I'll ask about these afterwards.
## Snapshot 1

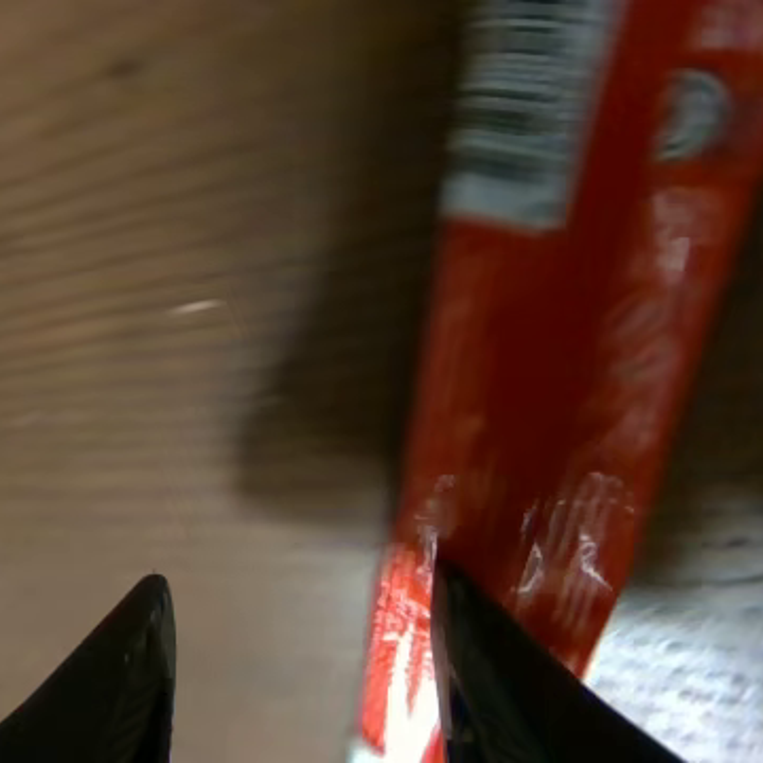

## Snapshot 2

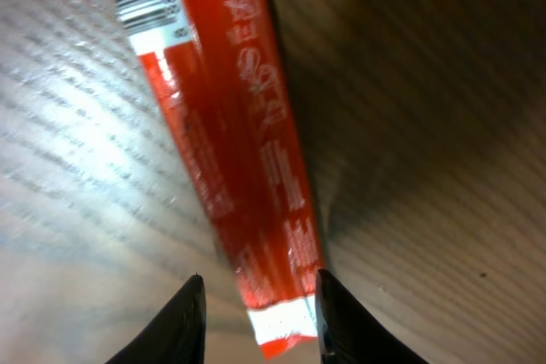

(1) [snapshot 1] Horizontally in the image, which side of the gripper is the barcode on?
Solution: Right.
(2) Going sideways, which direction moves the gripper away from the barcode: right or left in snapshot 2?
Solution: Right.
